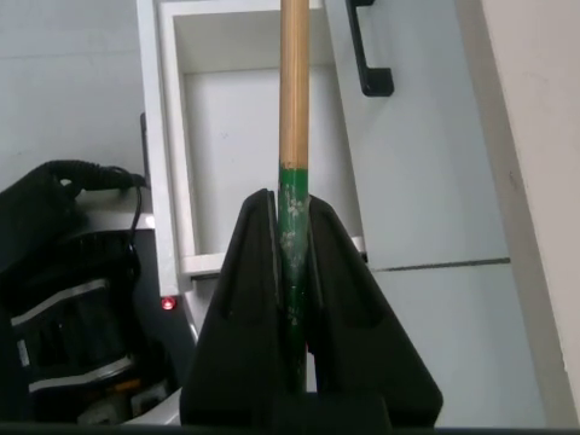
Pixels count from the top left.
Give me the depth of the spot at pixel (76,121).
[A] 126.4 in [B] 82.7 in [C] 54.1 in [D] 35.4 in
D
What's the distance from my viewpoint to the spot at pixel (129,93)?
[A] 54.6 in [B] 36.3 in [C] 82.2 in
B
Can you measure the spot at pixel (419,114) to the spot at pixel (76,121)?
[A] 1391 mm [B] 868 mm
B
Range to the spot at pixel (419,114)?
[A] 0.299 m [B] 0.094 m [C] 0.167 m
A
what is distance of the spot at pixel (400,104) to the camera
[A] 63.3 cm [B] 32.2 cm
B
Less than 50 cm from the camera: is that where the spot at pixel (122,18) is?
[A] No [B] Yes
A
